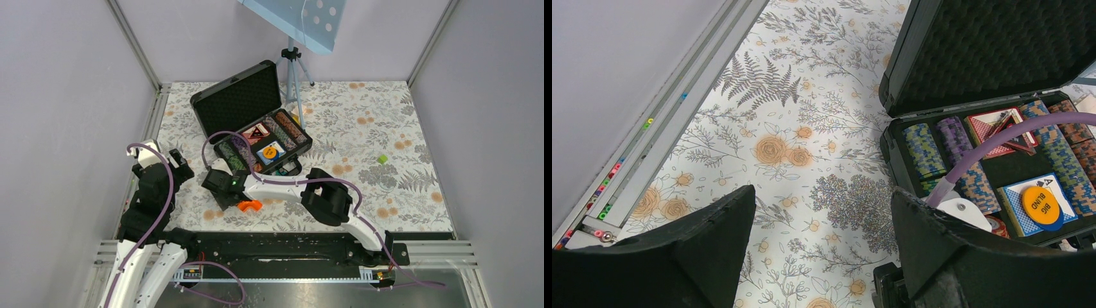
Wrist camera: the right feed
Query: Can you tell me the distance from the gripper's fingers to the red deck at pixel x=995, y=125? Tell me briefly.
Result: My estimate: 35.4 cm.
